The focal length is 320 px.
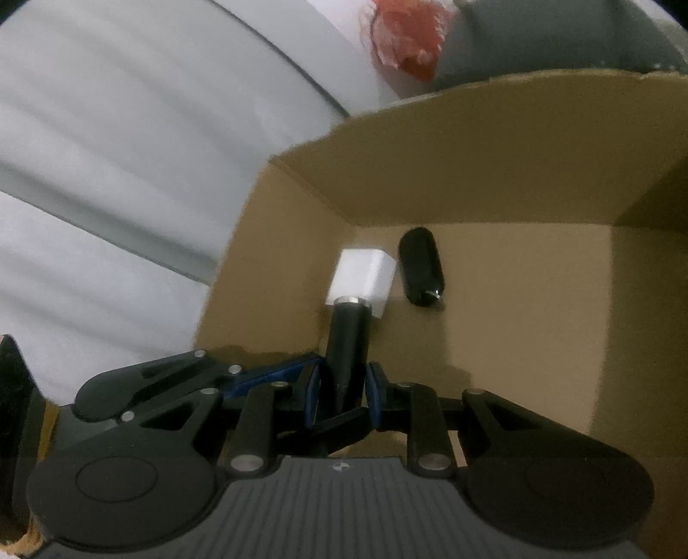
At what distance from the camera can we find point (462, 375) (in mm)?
195

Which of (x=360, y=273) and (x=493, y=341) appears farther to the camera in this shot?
(x=360, y=273)

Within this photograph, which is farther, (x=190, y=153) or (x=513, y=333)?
(x=190, y=153)

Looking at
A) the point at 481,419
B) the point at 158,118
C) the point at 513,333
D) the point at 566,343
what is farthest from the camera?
the point at 158,118

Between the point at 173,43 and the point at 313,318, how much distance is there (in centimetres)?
109.8

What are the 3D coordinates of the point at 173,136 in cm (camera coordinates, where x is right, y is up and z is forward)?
(-55.1, 51.6, 85.9)

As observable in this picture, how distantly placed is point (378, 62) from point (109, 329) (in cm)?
125.2

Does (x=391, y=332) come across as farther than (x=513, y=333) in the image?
Yes

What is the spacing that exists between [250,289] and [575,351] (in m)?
0.22

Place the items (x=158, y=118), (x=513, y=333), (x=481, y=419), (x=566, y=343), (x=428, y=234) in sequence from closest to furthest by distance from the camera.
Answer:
(x=481, y=419), (x=566, y=343), (x=513, y=333), (x=428, y=234), (x=158, y=118)

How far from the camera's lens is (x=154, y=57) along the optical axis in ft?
2.29

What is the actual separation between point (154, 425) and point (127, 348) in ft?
3.68

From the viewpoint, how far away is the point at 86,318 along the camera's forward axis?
801 millimetres

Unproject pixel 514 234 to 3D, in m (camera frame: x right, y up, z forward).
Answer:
(0.119, 0.042, 0.199)

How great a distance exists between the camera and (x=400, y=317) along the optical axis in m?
0.24

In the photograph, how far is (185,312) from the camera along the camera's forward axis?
992mm

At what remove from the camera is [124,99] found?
2.292 feet

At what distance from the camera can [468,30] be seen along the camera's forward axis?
38.5 cm

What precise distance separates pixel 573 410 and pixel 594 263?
90mm

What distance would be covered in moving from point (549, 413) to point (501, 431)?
12.4cm

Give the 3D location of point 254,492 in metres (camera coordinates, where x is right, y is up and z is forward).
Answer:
(-0.015, -0.034, 0.047)

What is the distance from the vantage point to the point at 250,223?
8.66 inches

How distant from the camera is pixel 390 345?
0.24 metres
